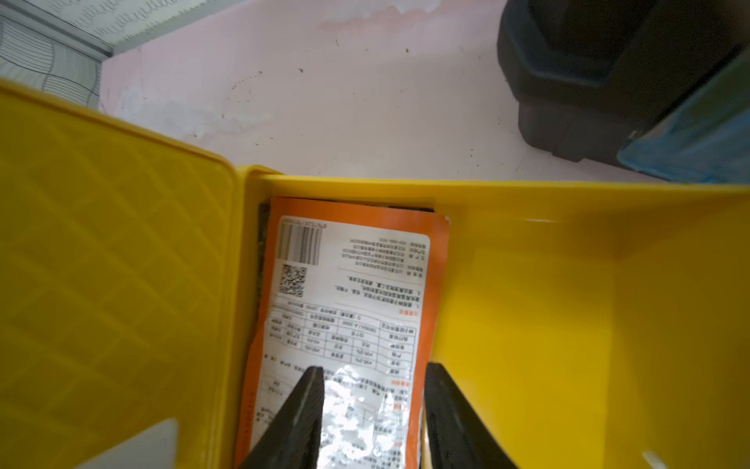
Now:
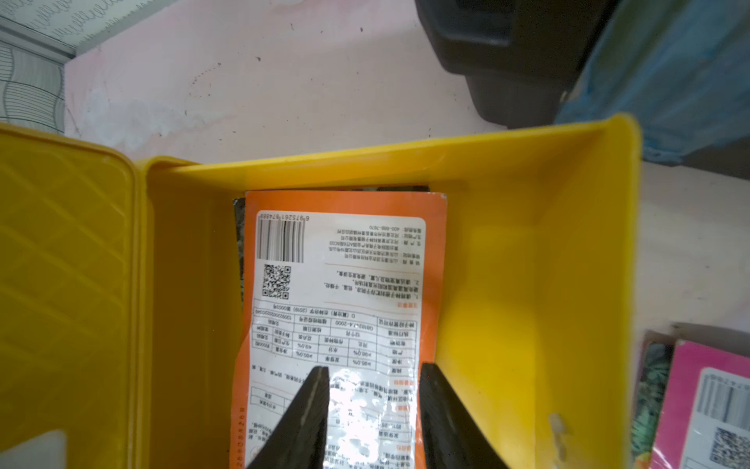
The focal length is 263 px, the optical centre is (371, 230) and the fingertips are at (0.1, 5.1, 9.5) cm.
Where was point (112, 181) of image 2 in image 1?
[221, 187]
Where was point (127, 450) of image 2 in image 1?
[209, 443]
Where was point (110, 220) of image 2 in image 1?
[216, 223]
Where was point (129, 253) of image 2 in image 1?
[227, 255]
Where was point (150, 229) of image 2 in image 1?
[240, 232]
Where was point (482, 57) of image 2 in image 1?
[564, 94]
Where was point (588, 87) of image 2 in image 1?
[670, 129]
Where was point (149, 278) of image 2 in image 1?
[236, 278]
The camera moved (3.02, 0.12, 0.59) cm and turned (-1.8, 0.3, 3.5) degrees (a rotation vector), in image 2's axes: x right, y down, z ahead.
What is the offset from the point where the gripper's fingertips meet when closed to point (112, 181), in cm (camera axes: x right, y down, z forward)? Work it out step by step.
Match in image 1: (221, 187)
Lens distortion: small
Corrected for the turn = (221, 187) rotated by (1.8, -0.3, -3.5) degrees = (216, 188)
Shift in x = 216 - 112 = 104 px
Pixels from centre = 216 - 371 = -155 px
Depth = (focal length · move right - pixels from centre · move ahead) / shift = (263 · 3.02 - (-155) · 0.59) / 104 = (794.26 - (-91.45)) / 104 = 885.71 / 104 = 8.5 cm
Right of the camera = (x - centre x) · depth / focal length = (112 - 371) · 8.5 / 263 = -8.4 cm
Down from the camera = (y - centre y) · depth / focal length = (181 - 230) · 8.5 / 263 = -1.6 cm
Offset = (right, down, depth) - fingertips = (-8.4, -1.6, 8.5) - (0.1, 5.1, 9.5) = (-8.5, -6.7, -1.0) cm
Between the fingers? no
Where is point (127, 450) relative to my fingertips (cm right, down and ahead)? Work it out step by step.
Match in image 1: (209, 443)
Lens distortion: small
Corrected for the turn = (209, 443) rotated by (1.8, -0.3, -3.5) degrees = (224, 439)
Shift in x = 224 - 127 = 97 px
Pixels from centre = 224 - 371 = -147 px
Depth = (focal length · move right - pixels from centre · move ahead) / shift = (263 · 3.02 - (-147) · 0.59) / 97 = (794.26 - (-86.73)) / 97 = 880.99 / 97 = 9.1 cm
Right of the camera ≈ -8.5 cm
Down from the camera ≈ 7.1 cm
Offset = (right, down, depth) - fingertips = (-8.5, 7.1, 9.1) - (0.1, 5.1, 9.5) = (-8.6, 2.0, -0.4) cm
Between the fingers? no
